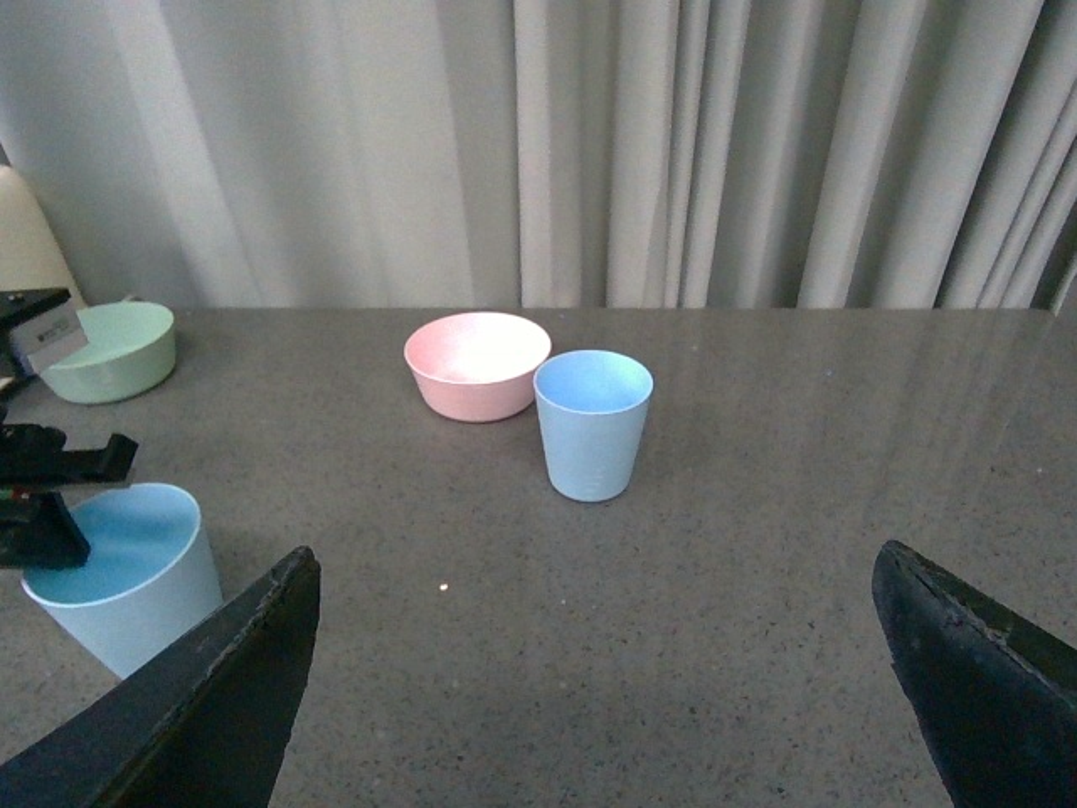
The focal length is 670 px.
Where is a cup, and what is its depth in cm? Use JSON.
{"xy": [593, 394], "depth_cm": 47.9}
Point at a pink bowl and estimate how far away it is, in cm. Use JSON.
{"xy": [473, 361], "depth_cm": 61.0}
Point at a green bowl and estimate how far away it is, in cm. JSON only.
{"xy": [128, 357], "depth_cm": 56.6}
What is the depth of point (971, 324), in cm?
69.2
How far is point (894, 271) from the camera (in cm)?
69.8
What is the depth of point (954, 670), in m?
0.082
